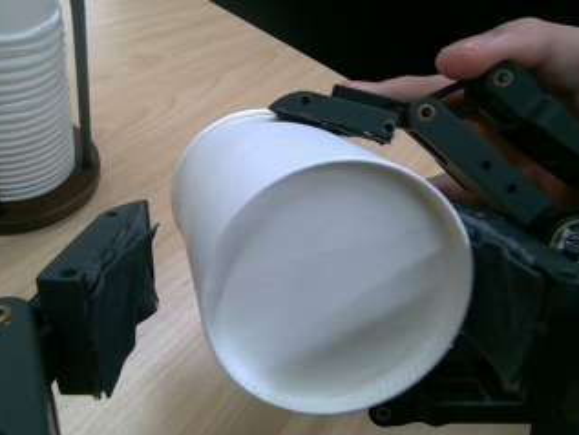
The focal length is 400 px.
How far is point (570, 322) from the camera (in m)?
0.07
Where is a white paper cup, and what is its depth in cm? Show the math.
Pixel: (326, 236)
Opposite edges: (250, 391), (364, 150)
Span in the image = √((364 - 250)² + (391 - 150)²) = 267 px
True span ≈ 4.6 cm
Distance from the camera = focal length · true span / span in the image = 400 · 4.6 / 267 = 6.9 cm
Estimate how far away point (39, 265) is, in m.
0.22
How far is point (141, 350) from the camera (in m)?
0.21
